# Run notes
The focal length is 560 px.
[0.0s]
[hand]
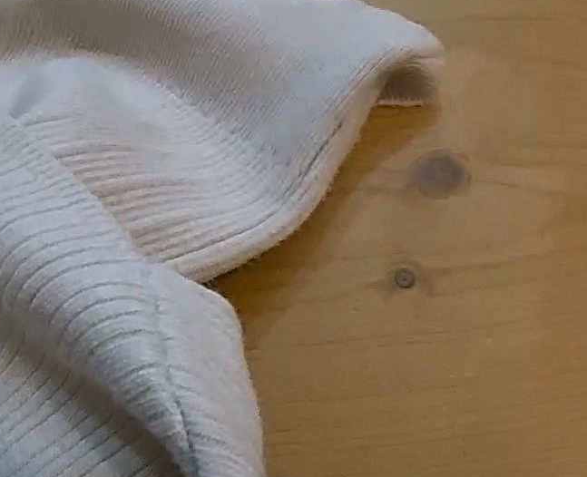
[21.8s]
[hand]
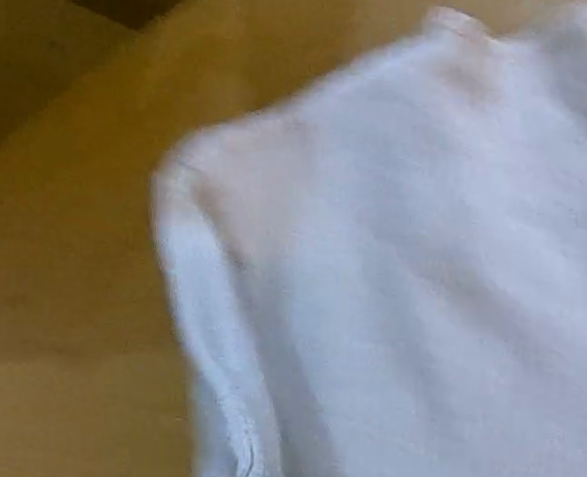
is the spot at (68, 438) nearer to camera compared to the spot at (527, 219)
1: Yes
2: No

2

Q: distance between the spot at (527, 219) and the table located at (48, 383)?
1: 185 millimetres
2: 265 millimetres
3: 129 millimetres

2

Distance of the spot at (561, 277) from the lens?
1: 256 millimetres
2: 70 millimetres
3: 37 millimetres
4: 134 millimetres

4

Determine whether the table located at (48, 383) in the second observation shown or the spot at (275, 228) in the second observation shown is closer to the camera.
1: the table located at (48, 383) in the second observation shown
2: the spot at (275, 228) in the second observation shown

2

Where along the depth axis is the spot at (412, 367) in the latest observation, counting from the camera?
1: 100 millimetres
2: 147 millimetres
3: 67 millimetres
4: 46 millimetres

2

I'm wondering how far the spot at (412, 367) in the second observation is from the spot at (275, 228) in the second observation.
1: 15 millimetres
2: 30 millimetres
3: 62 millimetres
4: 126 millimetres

3

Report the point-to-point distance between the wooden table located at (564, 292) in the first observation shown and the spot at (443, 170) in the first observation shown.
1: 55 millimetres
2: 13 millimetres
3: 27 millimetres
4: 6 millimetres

1

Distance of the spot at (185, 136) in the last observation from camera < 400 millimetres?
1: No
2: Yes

2

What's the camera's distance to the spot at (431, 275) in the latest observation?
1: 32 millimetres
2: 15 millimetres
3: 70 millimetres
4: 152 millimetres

4

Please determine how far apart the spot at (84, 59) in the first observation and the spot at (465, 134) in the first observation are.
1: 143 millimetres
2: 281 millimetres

1

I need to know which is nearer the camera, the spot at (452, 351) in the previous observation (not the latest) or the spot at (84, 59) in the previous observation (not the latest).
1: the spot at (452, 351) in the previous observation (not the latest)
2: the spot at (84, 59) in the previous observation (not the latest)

1

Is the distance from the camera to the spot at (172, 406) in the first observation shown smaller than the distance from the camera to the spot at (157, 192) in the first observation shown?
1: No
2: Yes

2

